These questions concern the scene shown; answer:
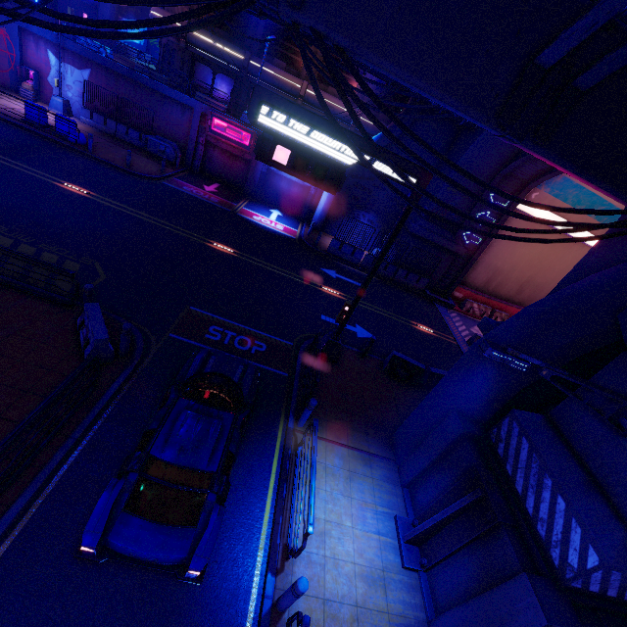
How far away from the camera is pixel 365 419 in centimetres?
1042

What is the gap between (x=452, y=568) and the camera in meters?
6.56

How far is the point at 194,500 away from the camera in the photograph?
5.34 m

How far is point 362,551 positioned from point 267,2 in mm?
10832

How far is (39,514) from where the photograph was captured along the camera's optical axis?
557cm

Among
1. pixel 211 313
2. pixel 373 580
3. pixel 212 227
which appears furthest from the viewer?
pixel 212 227

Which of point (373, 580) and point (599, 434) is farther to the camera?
point (373, 580)

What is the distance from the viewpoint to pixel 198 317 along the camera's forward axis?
1145 centimetres

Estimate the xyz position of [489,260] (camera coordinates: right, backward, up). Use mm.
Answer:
(13384, -23859, 4064)

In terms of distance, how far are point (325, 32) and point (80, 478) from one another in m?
9.45

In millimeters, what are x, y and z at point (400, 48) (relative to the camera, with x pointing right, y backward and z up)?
(1495, -5406, 4570)

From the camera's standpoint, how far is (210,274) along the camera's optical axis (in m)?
14.1

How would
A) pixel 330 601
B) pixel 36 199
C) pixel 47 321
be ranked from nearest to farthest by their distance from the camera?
pixel 330 601, pixel 47 321, pixel 36 199

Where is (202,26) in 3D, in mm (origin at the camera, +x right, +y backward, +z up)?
(-1962, -5531, 5056)

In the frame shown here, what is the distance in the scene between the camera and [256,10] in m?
17.0

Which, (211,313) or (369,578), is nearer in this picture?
(369,578)

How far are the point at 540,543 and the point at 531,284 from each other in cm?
2539

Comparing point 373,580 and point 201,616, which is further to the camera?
point 373,580

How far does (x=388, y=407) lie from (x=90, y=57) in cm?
2964

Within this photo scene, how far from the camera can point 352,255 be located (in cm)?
2228

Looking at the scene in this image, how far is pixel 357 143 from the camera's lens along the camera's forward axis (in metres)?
8.55

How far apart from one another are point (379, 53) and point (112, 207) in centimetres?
1490

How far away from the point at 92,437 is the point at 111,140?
949 inches
